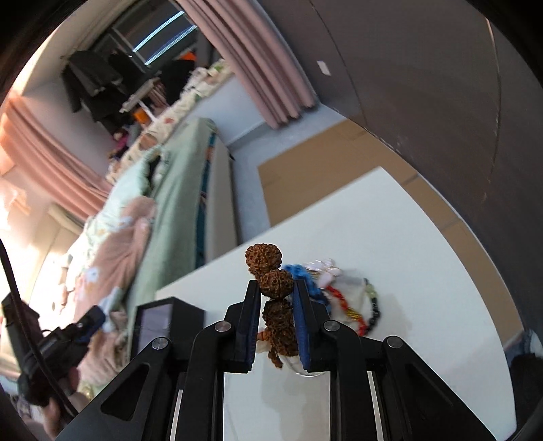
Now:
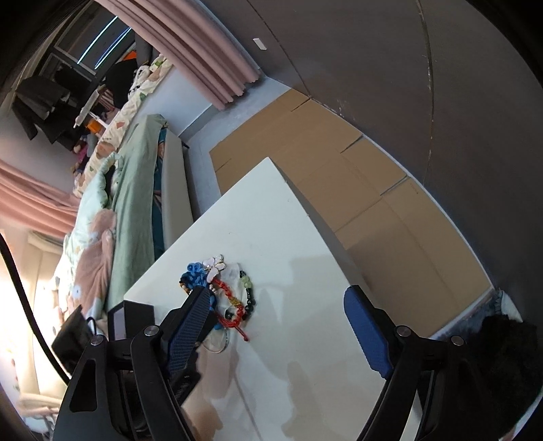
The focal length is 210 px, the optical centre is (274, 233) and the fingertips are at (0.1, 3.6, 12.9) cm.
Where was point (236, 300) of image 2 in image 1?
[353, 312]
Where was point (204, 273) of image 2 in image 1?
[311, 277]
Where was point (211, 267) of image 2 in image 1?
[322, 271]
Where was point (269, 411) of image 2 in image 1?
out of view
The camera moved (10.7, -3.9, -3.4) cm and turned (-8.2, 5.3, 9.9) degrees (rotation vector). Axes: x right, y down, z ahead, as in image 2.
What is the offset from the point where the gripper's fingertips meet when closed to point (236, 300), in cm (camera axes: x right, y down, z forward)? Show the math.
In image 1: (353, 312)
Lens distortion: too large to triangulate
Depth ≈ 21.8 cm
Right of the camera ≈ -4.2 cm
Down from the camera ≈ 7.2 cm
Offset = (right, down, depth) - fingertips = (-4.2, 7.2, 21.8) - (0.1, 3.6, 12.9) = (-4.3, 3.6, 8.9) cm
Between the fingers? no
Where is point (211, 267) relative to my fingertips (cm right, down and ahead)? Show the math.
In image 1: (322, 271)
Lens distortion: small
Corrected for the turn = (322, 271) rotated by (8.2, -5.3, -9.9) degrees = (305, 233)
Disparity in x = 305 - 211 = 94 px
Pixels from centre = 305 - 274 = 31 px
Depth = (focal length · move right - pixels from centre · move ahead) / disparity = (210 · 10.7 - 31 · (-3.4)) / 94 = (2247 - (-105.4)) / 94 = 2352.4 / 94 = 25.0 cm
Right of the camera ≈ -7.9 cm
Down from the camera ≈ 4.2 cm
Offset = (right, down, depth) - fingertips = (-7.9, 4.2, 25.0) - (0.1, 3.6, 12.9) = (-8.0, 0.6, 12.1) cm
Between the fingers? no
